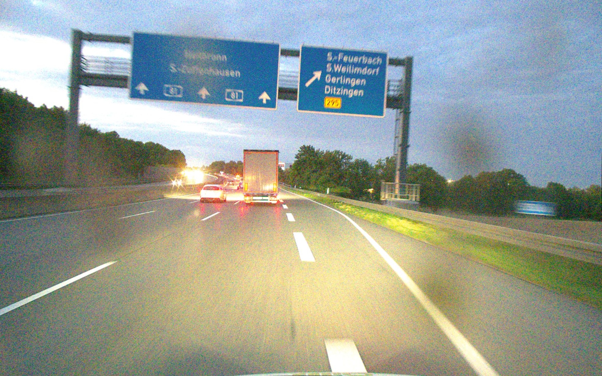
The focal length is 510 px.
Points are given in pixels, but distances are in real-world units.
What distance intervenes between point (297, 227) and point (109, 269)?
1011 cm

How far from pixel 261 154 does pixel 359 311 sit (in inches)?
1172

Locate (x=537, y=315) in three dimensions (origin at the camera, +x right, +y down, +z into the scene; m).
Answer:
(2.84, 1.52, 6.21)

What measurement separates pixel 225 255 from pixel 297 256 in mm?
1608

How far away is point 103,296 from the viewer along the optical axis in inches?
269

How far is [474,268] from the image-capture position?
31.9 feet

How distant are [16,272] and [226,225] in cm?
1072

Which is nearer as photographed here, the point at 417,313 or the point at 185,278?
the point at 417,313

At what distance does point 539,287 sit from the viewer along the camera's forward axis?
796 cm

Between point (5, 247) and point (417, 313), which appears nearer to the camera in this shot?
point (417, 313)

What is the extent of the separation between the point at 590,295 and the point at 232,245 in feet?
27.0

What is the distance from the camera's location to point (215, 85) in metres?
31.4

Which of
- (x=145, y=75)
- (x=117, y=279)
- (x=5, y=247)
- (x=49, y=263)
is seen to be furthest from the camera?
(x=145, y=75)

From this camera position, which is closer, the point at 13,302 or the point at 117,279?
the point at 13,302

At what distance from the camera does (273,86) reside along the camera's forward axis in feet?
104

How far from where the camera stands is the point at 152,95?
31154 millimetres

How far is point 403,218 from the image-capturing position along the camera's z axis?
777 inches

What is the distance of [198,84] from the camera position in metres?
31.4

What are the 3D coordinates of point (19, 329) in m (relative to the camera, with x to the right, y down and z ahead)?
(-2.98, 1.43, 5.26)

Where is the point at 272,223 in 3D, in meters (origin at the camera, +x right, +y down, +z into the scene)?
(-1.35, 1.48, 20.42)

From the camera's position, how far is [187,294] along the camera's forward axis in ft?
23.5

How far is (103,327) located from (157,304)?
43.1 inches

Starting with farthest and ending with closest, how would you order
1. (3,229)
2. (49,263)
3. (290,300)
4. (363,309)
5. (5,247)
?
(3,229) > (5,247) > (49,263) > (290,300) > (363,309)
